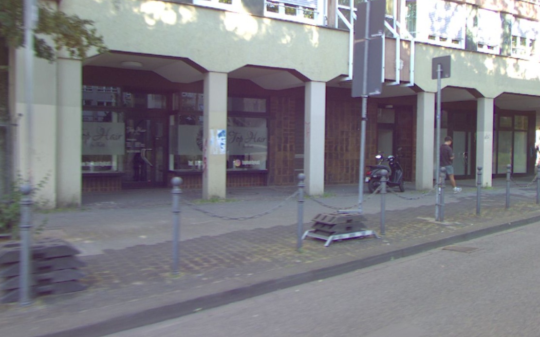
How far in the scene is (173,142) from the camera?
14401 mm

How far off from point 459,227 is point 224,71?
7855 mm

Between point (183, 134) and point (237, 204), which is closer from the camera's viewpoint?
point (237, 204)

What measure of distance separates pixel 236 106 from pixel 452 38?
7.69 m

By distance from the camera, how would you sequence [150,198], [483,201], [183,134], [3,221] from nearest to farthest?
[3,221] < [150,198] < [483,201] < [183,134]

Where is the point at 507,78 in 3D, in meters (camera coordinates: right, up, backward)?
(8.56, 3.18, -18.13)

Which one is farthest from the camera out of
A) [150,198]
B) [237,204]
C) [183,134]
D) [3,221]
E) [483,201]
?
[183,134]

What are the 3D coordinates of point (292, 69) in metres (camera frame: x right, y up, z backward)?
(0.60, 2.62, -13.24)

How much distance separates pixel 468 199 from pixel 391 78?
14.3ft

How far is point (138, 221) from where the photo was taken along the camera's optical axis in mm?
8544

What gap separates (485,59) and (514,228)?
938 centimetres

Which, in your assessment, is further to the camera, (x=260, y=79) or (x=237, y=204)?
(x=260, y=79)

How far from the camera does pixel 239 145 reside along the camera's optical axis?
15.1 metres

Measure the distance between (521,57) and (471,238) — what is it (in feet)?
41.3

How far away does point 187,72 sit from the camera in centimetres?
1253

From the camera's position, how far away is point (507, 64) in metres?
18.1

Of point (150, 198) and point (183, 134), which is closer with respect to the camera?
point (150, 198)

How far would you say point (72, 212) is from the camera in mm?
9357

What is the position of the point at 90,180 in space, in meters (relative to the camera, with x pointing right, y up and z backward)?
(-4.92, -0.30, -12.93)

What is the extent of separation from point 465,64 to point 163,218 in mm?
12462

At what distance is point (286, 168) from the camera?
16039mm

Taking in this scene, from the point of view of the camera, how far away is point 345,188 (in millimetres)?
15287

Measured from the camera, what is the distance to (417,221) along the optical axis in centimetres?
949
